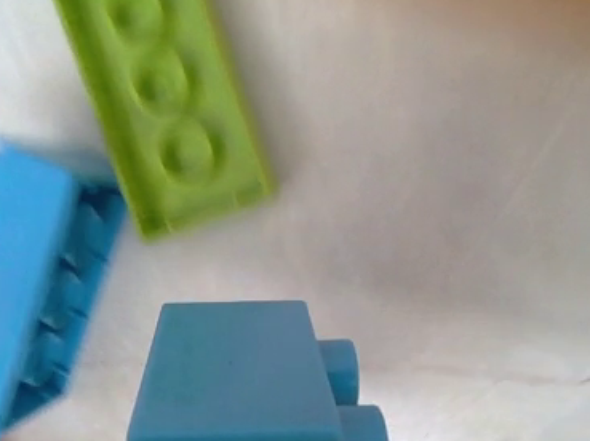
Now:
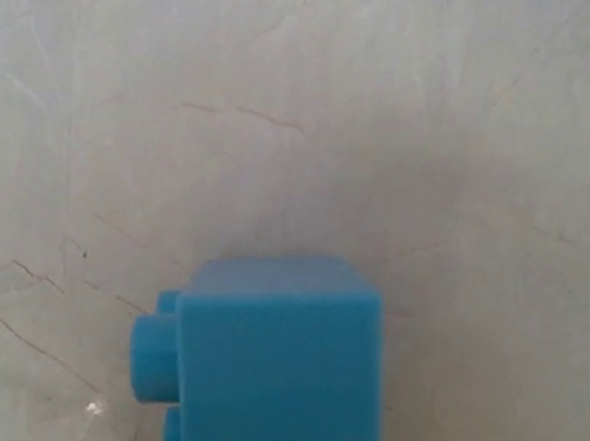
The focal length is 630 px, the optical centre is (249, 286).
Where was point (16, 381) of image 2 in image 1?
out of view
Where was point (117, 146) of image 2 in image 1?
out of view
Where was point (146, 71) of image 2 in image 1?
out of view
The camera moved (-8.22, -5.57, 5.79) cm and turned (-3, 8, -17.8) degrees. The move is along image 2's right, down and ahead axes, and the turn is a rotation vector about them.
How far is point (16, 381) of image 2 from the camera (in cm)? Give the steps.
Match in image 1: out of view, so can't triangulate
Depth by eye ≈ 10.2 cm
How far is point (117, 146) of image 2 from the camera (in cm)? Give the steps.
Match in image 1: out of view, so can't triangulate
Depth by eye ≈ 9.3 cm
